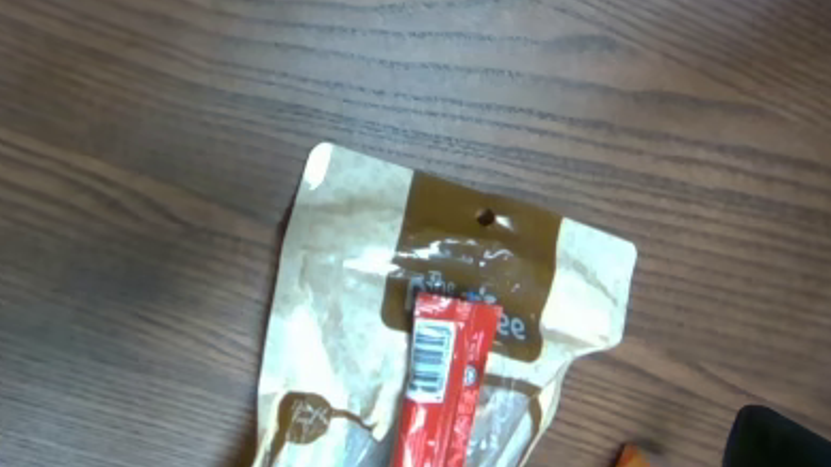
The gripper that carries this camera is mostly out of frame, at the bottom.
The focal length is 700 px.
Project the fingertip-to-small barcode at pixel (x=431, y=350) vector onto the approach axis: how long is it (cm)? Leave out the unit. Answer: 14.1
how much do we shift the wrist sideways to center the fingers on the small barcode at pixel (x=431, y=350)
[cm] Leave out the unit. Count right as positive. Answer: +3.3
